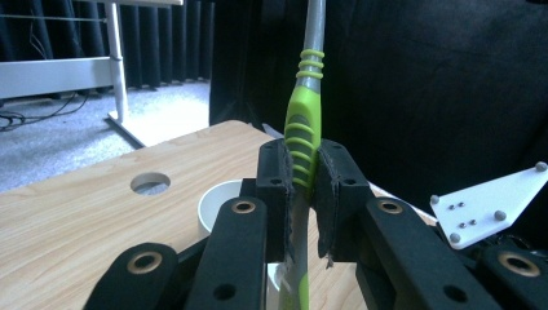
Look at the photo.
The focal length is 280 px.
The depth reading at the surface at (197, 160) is 0.4 m.
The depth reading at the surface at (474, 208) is 0.2 m.
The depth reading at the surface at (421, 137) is 1.1 m.
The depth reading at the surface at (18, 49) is 1.5 m.
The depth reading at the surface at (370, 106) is 1.2 m.
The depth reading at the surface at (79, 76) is 1.4 m.
